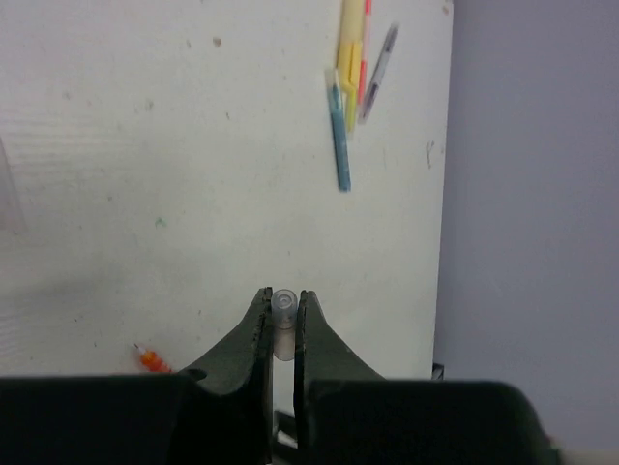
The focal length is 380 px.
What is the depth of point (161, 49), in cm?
21.7
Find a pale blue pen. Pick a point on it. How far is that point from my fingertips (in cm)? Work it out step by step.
Where the fingertips would meet: at (294, 297), depth ≈ 14.8 cm
Pale blue pen: at (336, 108), depth ≈ 36.5 cm
Forward = object depth − fingertip depth = 36.5 − 14.8 = 21.7 cm
Right of the fingertips ≈ 2.8 cm
Down from the fingertips ≈ -14.7 cm
Distance = √(forward² + right² + down²) = √(21.7² + 2.8² + (-14.7)²) = 26.4 cm
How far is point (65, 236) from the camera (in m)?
0.185
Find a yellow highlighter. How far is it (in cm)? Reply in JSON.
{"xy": [351, 33], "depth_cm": 37.3}
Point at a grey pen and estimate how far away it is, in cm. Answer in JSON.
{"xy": [383, 58], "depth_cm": 44.1}
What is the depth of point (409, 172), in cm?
55.1
